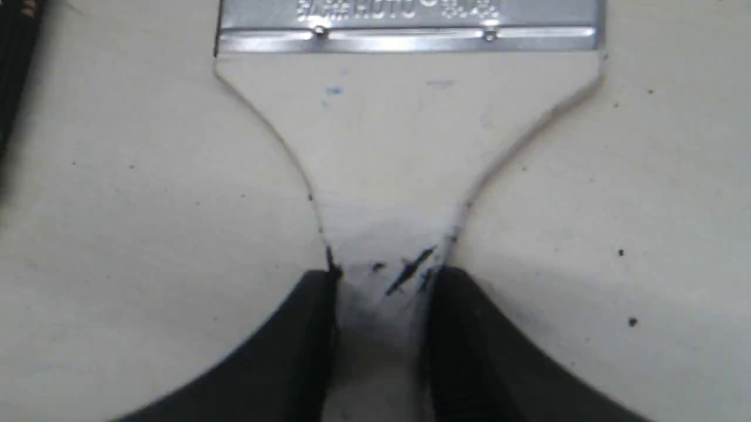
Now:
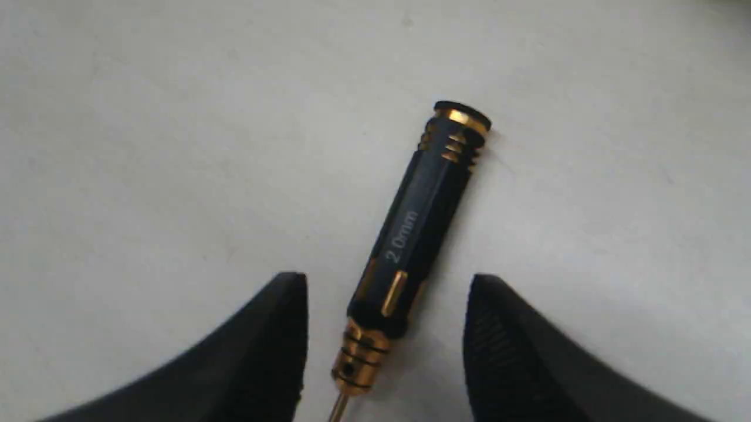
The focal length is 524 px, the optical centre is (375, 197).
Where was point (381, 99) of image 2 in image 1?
out of view
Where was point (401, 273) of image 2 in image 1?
out of view
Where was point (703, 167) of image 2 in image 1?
out of view
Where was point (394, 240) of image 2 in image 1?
out of view
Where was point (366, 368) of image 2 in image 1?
out of view
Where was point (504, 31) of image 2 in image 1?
out of view
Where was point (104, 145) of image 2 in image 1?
out of view
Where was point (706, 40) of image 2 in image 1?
out of view
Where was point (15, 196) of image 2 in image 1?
out of view
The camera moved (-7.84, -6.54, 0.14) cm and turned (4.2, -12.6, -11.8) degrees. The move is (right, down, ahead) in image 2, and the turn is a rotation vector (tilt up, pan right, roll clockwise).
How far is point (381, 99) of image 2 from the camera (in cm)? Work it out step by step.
Match in image 1: out of view, so can't triangulate
Estimated depth ≈ 17.5 cm
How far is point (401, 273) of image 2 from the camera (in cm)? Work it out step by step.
Match in image 1: out of view, so can't triangulate
Estimated depth ≈ 14.2 cm
